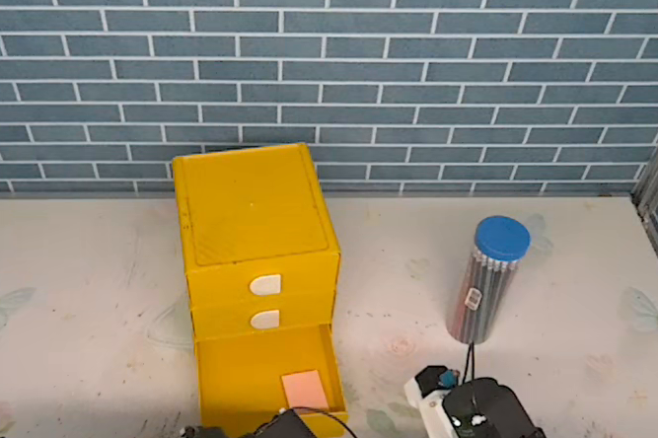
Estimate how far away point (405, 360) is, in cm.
103.7
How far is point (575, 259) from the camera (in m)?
1.177
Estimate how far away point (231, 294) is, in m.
0.888
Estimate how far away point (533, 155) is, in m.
1.208
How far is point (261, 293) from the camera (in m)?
0.890
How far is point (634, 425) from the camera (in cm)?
98.6
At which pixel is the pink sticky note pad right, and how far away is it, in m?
(306, 388), 0.984 m
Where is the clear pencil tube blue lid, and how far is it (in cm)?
(501, 241), 91.9 cm
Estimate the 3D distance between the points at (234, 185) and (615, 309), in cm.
60.5
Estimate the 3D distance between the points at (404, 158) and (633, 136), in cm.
36.9
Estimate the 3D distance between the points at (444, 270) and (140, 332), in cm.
47.8
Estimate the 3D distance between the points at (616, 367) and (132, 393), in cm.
68.7
